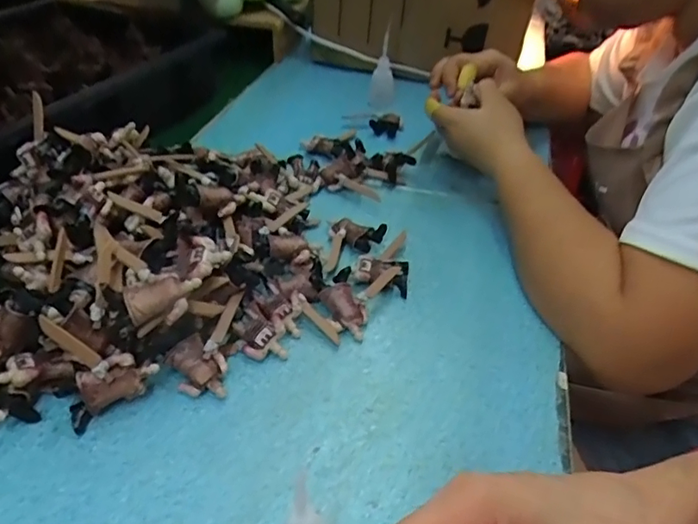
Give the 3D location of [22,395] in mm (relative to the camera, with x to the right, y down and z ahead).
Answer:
(-212, 87, 344)

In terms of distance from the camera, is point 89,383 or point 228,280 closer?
point 89,383

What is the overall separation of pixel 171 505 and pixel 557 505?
22.6cm

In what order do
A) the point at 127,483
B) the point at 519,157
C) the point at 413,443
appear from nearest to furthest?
1. the point at 127,483
2. the point at 413,443
3. the point at 519,157

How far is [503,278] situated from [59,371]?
0.364m

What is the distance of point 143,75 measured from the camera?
62.0 cm

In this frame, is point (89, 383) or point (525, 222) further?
point (525, 222)

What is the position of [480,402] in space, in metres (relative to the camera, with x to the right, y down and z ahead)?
(0.096, 0.103, 0.386)

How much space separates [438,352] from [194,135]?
47.3 cm

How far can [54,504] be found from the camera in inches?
12.09

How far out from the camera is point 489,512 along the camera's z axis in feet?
0.617

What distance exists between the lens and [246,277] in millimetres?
391

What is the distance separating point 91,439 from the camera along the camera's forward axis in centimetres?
33.9

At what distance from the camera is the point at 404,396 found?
38.4 cm

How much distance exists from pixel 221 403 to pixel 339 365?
0.090 meters

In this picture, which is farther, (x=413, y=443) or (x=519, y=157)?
(x=519, y=157)

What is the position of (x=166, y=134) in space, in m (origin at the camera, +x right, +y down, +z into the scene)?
(-0.238, -0.167, 0.692)

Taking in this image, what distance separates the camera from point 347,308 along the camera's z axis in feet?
1.382

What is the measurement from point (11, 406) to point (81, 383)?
0.049 meters

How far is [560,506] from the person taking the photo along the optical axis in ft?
0.619

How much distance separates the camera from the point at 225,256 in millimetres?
369

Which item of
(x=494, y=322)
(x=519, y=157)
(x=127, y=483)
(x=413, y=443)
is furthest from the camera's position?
(x=519, y=157)

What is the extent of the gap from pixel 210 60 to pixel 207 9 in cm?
13.8
